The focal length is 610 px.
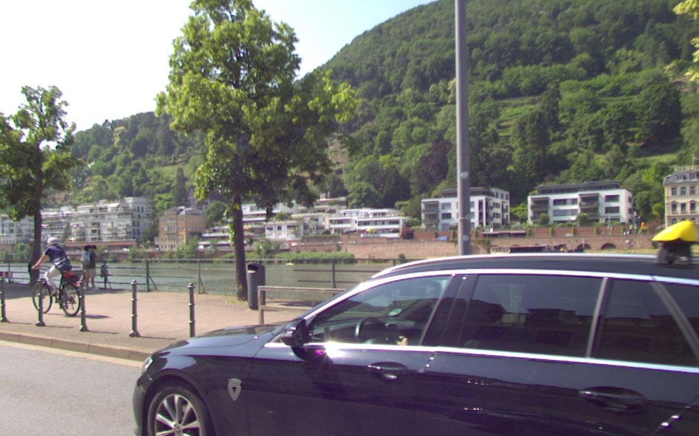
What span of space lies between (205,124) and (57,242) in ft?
14.5

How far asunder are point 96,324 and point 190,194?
495 centimetres

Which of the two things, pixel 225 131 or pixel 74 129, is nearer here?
pixel 225 131

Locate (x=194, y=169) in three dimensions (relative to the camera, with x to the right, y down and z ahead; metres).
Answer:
(-4.05, -1.23, 15.72)

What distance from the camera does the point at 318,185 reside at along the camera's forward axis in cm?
1688

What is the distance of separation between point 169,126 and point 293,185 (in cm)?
342

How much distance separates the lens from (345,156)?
1442cm

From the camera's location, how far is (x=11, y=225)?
73.4 feet

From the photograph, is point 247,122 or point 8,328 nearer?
point 8,328

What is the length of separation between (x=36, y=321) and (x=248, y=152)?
5.63 metres

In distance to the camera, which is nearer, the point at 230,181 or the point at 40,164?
the point at 230,181

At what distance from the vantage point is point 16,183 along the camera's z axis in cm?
2312

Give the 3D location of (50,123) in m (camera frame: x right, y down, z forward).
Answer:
(-12.20, -3.79, 24.01)

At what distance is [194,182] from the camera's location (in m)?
15.7

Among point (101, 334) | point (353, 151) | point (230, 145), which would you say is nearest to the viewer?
point (101, 334)

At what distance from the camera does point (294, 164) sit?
13.6 m

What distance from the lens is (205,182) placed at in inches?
613

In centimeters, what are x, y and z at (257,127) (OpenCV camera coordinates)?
(-202, -191, 1326)

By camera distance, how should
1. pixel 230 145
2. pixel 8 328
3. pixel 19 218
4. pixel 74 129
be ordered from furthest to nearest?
pixel 74 129
pixel 19 218
pixel 230 145
pixel 8 328

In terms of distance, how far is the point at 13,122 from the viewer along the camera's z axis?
21.7 meters

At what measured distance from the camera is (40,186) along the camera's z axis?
23223mm

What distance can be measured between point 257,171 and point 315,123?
102 inches

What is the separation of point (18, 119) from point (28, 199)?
9.86 ft
